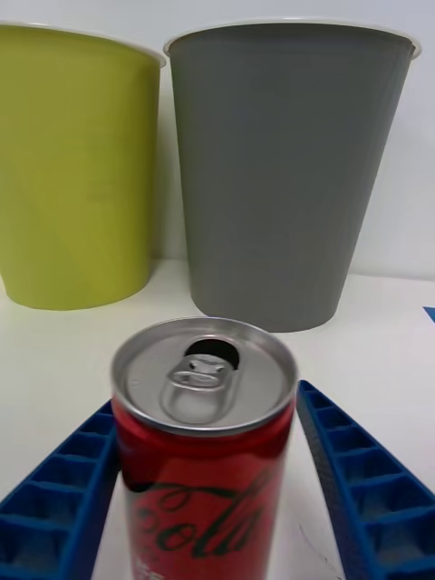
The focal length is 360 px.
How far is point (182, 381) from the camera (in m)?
0.10
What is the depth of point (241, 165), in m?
0.27
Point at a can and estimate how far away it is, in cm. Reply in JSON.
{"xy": [203, 431], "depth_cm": 7.9}
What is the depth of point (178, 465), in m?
0.08
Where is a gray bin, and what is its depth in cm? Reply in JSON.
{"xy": [280, 158], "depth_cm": 25.7}
